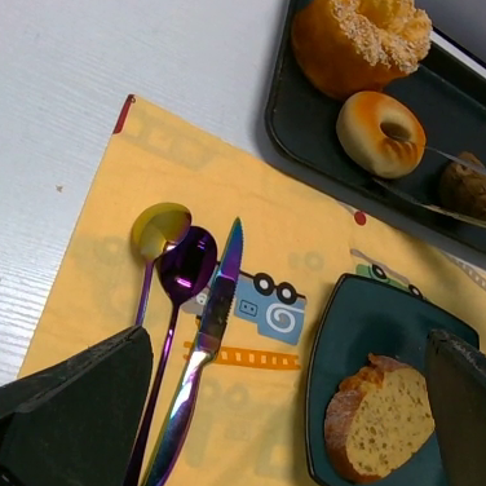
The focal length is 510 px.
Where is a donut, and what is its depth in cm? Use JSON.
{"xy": [375, 123], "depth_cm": 47.7}
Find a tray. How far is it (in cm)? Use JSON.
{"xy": [464, 113], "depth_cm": 62.1}
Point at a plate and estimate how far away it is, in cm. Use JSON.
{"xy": [375, 317], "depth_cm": 43.9}
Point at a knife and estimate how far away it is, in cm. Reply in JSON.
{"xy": [203, 352], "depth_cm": 36.6}
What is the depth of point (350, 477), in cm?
37.4
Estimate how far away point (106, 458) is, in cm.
11.6
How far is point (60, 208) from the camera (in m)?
0.342
